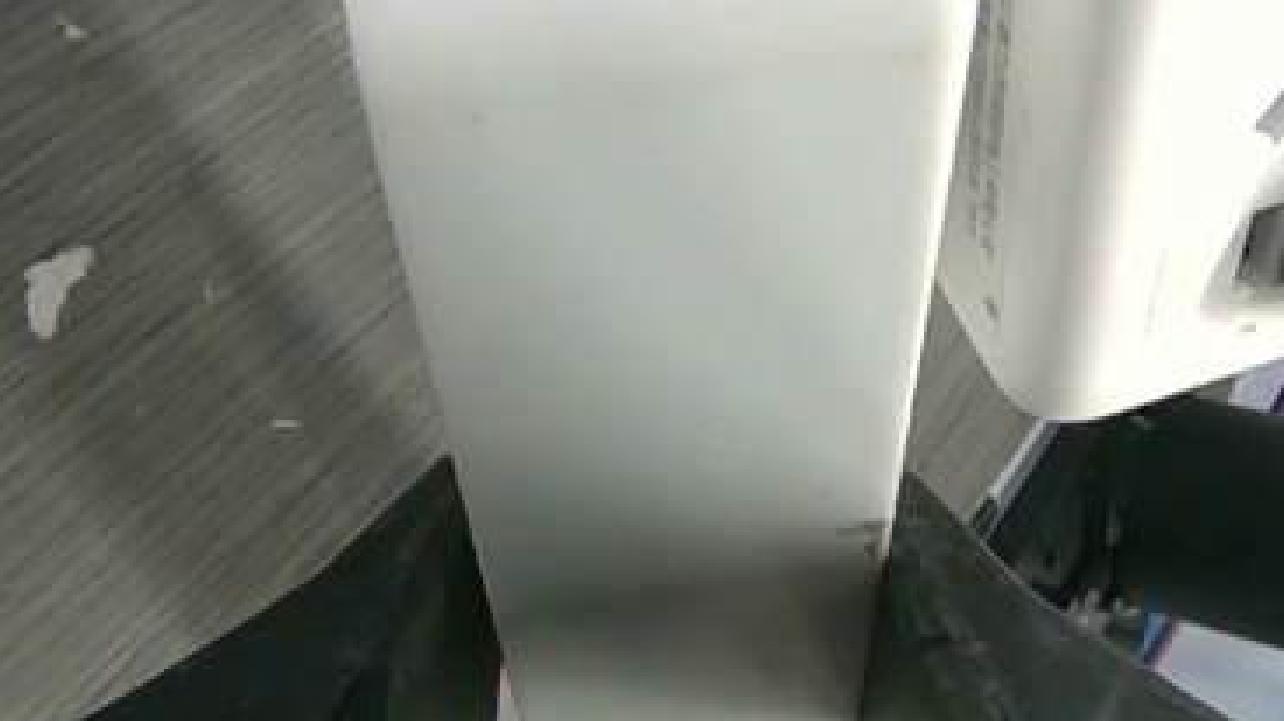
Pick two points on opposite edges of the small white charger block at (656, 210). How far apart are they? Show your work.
Physical size ~ 3.0 cm
Edges: (401, 247), (945, 170)
Size in the image = sqrt((945 - 401)**2 + (247 - 170)**2) = 549 px
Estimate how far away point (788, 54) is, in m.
0.075
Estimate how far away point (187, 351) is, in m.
0.176
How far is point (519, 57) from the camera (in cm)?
7.3
